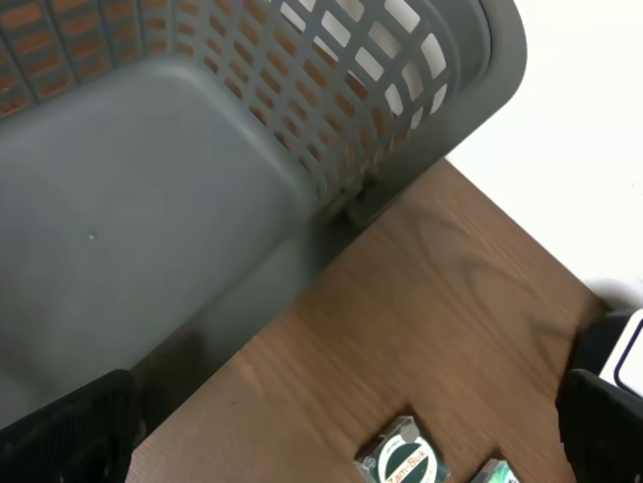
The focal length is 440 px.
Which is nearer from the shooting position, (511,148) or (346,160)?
(346,160)

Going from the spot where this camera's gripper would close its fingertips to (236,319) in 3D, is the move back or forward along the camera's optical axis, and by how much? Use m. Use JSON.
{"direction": "forward", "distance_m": 0.043}

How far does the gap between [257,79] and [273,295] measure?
0.296 m

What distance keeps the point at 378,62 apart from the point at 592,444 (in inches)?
10.30

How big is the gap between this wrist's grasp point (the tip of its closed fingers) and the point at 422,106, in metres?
0.218

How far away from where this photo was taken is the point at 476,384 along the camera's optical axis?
451mm

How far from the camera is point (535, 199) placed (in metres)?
0.507

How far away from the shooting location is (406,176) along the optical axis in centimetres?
16.6

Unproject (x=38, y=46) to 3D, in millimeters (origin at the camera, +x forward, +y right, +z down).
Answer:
(313, -198, -137)

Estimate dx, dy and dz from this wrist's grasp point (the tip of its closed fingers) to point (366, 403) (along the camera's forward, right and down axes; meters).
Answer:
(0.318, 0.039, 0.120)

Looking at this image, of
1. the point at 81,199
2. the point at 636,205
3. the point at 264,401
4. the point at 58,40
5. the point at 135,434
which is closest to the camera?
the point at 135,434

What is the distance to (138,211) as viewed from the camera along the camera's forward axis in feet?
1.226

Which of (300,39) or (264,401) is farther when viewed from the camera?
(264,401)

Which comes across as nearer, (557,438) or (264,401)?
(264,401)

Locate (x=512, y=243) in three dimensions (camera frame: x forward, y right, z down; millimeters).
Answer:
(529, 238, 2)

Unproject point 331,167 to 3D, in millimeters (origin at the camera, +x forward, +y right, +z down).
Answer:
(386, 9, -66)

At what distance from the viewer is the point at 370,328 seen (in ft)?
1.444

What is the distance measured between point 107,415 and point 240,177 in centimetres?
33.9

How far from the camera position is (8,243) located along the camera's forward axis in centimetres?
33.5

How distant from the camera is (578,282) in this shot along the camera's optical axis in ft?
1.769

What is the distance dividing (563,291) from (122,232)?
0.499m

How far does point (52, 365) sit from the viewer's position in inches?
12.78

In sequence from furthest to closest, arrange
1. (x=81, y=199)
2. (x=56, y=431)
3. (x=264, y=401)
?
(x=264, y=401) > (x=81, y=199) > (x=56, y=431)

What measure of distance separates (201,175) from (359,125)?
0.511 feet

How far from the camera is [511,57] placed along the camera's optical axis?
0.676 feet

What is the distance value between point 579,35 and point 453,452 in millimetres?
400

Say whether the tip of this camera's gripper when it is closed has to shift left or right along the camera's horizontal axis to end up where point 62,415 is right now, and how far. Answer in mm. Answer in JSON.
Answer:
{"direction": "left", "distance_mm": 49}
